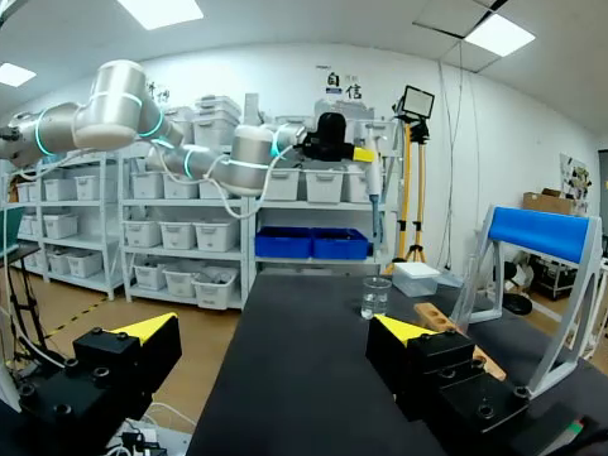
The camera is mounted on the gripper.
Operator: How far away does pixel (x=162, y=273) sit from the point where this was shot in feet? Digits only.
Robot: 7.0
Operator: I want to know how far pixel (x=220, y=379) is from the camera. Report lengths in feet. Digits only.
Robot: 1.1
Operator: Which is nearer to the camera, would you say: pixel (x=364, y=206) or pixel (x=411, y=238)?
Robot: pixel (x=364, y=206)
